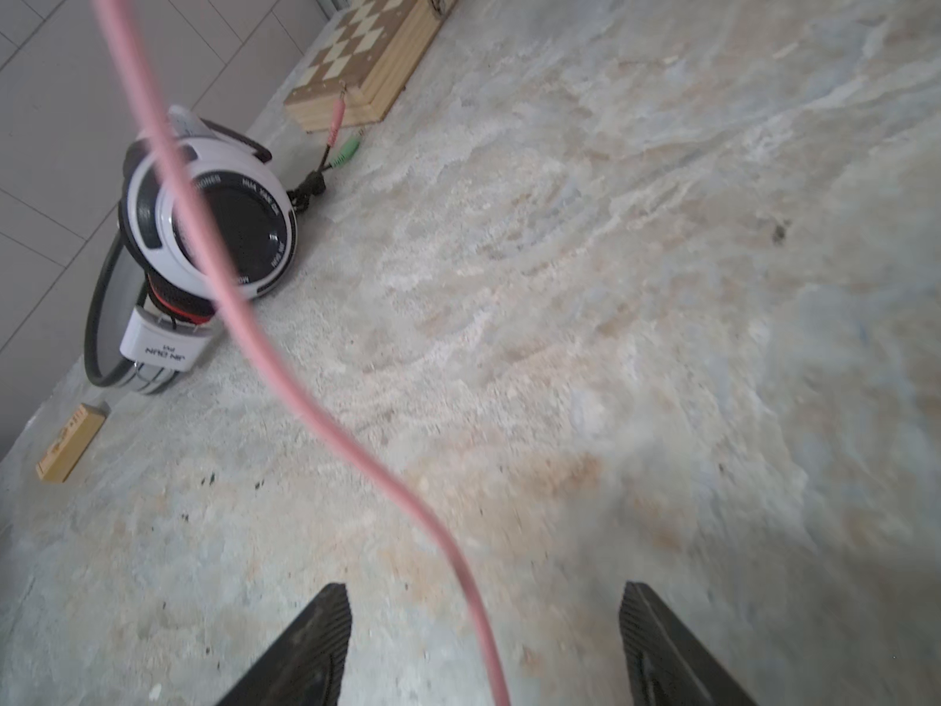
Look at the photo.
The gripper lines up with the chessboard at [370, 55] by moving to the left.
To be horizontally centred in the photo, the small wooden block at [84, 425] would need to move right.
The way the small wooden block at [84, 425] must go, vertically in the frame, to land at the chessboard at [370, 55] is up.
